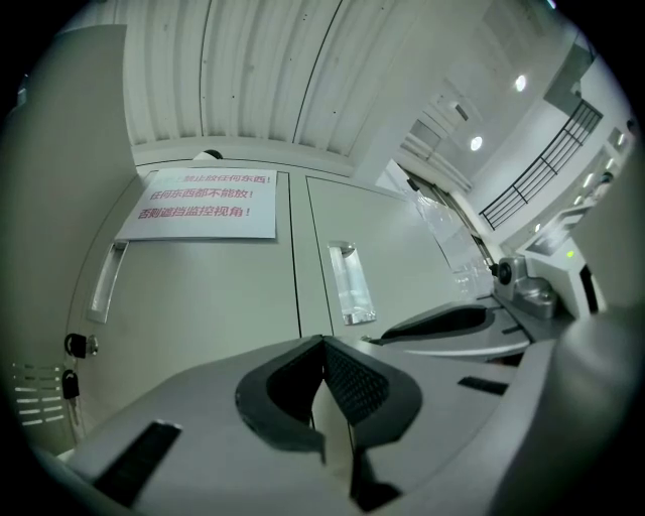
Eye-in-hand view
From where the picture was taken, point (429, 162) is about 323 centimetres away.
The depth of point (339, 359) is 8 centimetres.
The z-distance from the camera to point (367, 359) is 7 centimetres.
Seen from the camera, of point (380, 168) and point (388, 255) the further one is point (380, 168).
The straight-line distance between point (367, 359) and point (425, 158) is 504 centimetres.
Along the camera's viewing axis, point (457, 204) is 389 centimetres out.
